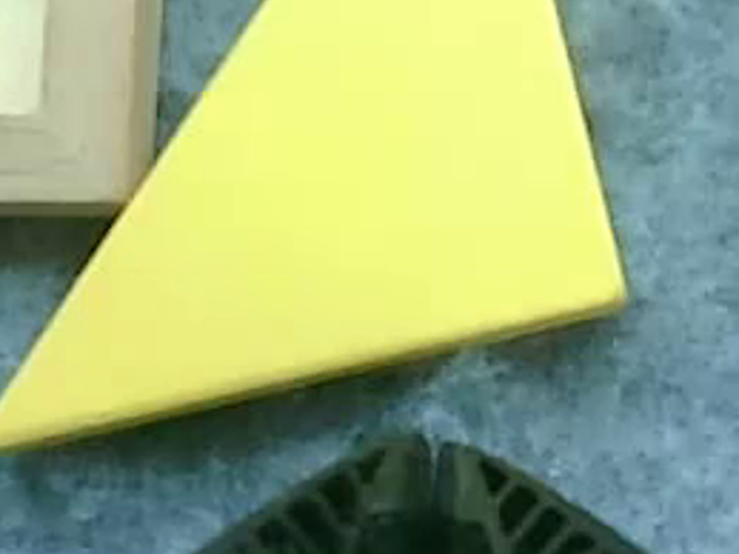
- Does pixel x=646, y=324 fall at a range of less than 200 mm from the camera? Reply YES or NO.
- YES
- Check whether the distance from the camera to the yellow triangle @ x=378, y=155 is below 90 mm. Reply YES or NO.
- NO
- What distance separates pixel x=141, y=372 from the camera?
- 132 mm
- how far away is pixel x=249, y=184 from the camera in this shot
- 133 mm
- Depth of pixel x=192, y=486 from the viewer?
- 140 mm
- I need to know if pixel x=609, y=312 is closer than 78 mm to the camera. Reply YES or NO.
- NO
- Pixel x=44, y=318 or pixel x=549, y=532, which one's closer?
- pixel x=549, y=532
